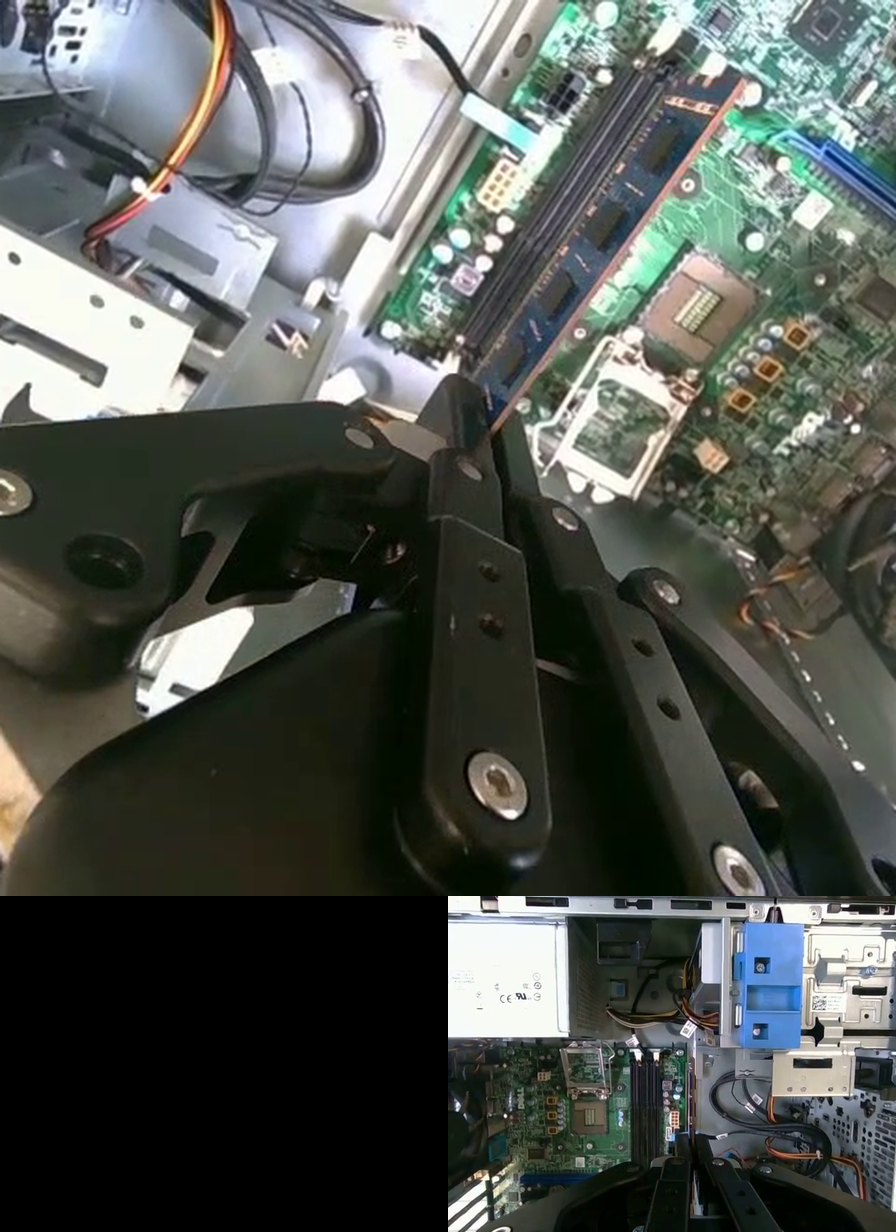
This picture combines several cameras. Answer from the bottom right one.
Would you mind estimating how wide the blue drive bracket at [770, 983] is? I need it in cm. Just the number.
4.5
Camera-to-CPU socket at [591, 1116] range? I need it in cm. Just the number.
34.3
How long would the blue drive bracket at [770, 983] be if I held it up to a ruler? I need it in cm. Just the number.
8.2
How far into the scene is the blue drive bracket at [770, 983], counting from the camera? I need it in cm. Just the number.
18.2
